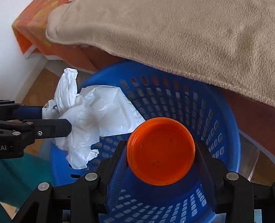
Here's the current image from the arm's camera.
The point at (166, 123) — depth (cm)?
Roughly 10.9 cm
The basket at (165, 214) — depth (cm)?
Roughly 24.0 cm
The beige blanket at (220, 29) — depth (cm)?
Roughly 14.0 cm
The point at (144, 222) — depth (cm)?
Roughly 20.8 cm
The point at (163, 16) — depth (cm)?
Roughly 16.9 cm
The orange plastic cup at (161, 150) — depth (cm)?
Roughly 11.0 cm
